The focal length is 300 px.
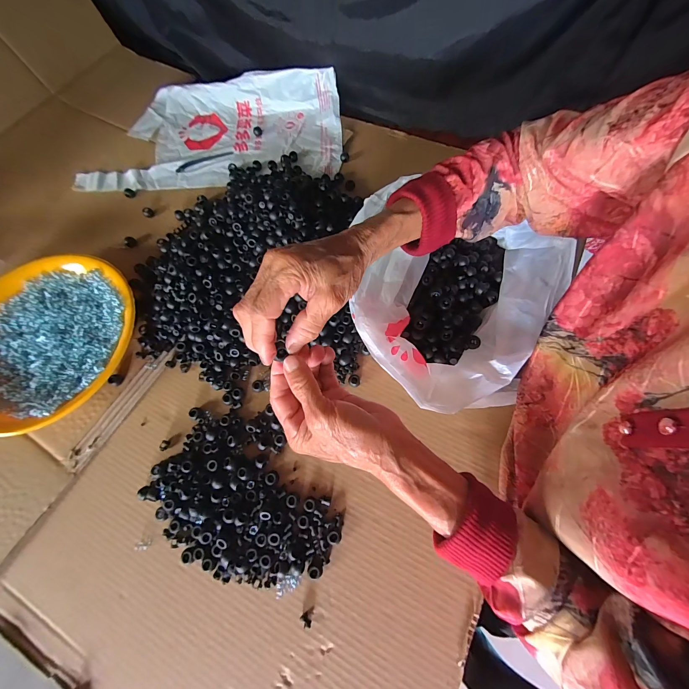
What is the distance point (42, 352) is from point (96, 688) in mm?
376

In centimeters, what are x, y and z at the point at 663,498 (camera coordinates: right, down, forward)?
(18.6, 8.9, 17.5)

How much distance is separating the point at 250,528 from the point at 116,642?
16.4 centimetres

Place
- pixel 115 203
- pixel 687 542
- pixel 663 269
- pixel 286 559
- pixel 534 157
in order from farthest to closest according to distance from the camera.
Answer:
1. pixel 115 203
2. pixel 286 559
3. pixel 534 157
4. pixel 663 269
5. pixel 687 542

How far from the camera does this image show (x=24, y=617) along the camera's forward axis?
318mm

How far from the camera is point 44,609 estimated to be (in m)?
0.319

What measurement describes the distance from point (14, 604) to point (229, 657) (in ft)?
0.793

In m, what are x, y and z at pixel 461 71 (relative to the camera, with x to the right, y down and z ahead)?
(0.175, -0.408, 0.451)

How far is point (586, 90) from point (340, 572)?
2.170 feet

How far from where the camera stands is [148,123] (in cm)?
57.9

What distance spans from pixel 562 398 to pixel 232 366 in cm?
37.1

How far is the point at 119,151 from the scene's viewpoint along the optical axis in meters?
0.564

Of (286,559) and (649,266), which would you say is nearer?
(649,266)

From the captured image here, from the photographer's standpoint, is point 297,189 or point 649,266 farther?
point 297,189

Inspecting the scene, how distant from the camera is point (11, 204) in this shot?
1.666ft

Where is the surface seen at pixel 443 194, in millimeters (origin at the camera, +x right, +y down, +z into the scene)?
(87, -132, 266)

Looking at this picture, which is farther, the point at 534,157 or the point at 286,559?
the point at 286,559

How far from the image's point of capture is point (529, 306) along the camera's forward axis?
13.20 inches

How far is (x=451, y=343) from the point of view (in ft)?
1.119

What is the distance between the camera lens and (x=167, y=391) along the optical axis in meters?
0.398

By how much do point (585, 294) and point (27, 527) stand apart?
0.622 m

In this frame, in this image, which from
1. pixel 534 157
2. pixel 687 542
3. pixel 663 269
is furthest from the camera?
pixel 534 157

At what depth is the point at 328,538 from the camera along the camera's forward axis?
319mm
